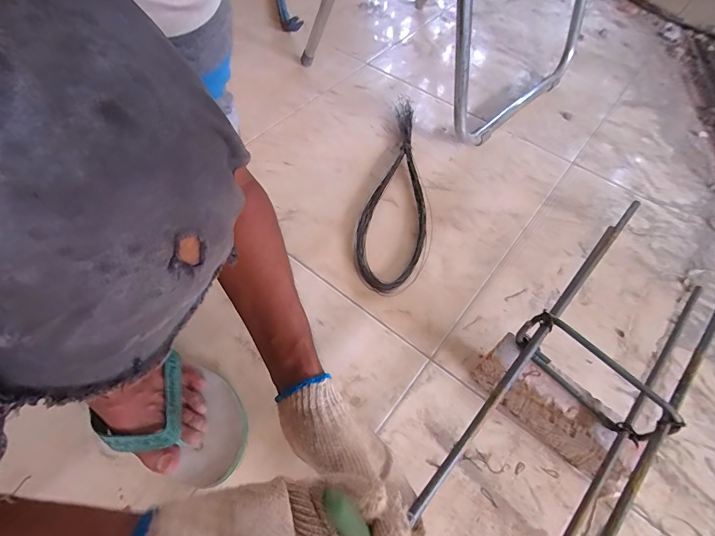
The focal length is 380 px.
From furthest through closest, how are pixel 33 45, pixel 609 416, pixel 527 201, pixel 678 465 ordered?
pixel 527 201
pixel 678 465
pixel 609 416
pixel 33 45

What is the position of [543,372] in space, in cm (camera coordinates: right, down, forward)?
(20.3, 11.5, 41.7)

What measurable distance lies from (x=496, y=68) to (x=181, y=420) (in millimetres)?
907

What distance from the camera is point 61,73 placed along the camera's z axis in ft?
0.342

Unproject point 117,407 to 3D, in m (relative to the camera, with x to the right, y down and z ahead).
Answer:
(-0.262, 0.152, 0.416)

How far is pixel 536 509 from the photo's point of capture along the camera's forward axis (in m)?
0.423

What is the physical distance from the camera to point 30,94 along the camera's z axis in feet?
0.327

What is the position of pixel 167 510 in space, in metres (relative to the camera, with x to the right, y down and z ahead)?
(-0.088, 0.112, 0.176)

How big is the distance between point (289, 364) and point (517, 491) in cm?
30.3

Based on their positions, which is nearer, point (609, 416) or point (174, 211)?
point (174, 211)

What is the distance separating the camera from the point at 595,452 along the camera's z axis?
1.304 ft

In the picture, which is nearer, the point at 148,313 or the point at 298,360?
the point at 148,313

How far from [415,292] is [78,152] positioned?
0.488 meters

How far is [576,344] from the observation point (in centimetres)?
51.6

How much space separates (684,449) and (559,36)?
0.908 m

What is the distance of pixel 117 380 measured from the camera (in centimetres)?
15.7

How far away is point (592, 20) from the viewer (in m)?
1.003

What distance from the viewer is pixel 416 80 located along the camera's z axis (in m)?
0.855

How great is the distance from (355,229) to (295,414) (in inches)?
13.37

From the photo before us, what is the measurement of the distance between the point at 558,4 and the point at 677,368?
963 mm

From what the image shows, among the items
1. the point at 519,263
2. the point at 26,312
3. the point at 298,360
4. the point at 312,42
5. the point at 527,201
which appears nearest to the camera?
the point at 26,312

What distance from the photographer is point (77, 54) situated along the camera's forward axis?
0.352 feet
